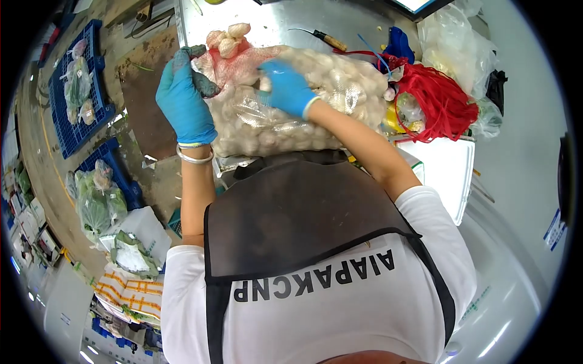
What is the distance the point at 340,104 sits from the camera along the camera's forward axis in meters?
0.375

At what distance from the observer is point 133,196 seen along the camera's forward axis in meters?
1.280

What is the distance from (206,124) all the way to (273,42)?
1.276ft

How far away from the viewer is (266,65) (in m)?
0.319

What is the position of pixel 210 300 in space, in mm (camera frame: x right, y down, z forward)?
(-79, 123, 149)

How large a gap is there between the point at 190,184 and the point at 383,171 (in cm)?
34.3

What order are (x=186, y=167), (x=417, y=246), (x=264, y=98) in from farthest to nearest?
(x=264, y=98)
(x=186, y=167)
(x=417, y=246)

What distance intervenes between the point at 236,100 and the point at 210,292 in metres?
0.360

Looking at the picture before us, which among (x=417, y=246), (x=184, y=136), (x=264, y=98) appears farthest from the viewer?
(x=264, y=98)

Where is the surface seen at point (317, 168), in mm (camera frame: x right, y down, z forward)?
(43, -17, 269)

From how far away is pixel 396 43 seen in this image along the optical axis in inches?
16.91

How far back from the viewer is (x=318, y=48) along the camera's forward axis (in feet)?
1.473

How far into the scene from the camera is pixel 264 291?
16.1cm

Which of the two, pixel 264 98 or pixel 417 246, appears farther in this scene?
pixel 264 98

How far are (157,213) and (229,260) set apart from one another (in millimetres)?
1813

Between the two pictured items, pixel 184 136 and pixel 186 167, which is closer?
pixel 184 136

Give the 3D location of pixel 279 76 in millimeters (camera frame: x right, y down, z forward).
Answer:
(-15, -202, 321)

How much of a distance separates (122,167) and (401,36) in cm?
214.6

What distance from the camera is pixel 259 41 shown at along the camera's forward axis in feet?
1.406

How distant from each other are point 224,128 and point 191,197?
0.197m

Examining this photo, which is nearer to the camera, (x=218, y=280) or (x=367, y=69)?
(x=218, y=280)

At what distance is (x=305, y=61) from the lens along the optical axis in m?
0.365

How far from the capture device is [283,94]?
333 mm
